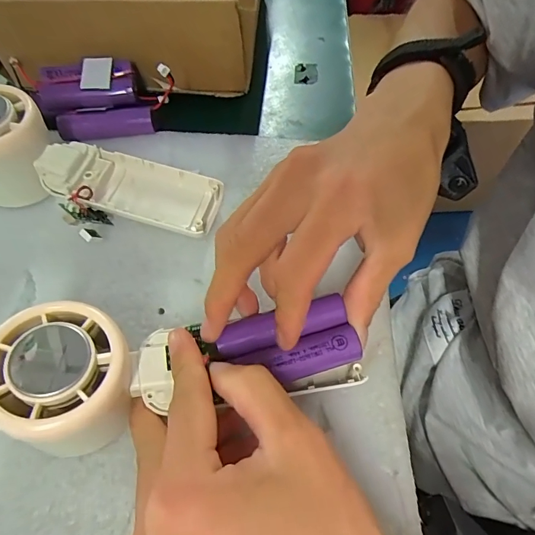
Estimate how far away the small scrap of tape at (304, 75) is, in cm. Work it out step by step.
Edges: (294, 74), (318, 74)
Physical size ≈ 2.1 cm
Apparent size = 318 - 294 = 24 px
Focal length ≈ 410 px
Depth = focal length · physical size / apparent size = 410 · 2.1 / 24 = 35.9 cm
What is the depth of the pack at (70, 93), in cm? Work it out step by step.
Edges: (36, 93), (142, 81)
Physical size ≈ 7.9 cm
Apparent size = √((142 - 36)² + (93 - 81)²) = 107 px
Depth = focal length · physical size / apparent size = 410 · 7.9 / 107 = 30.3 cm
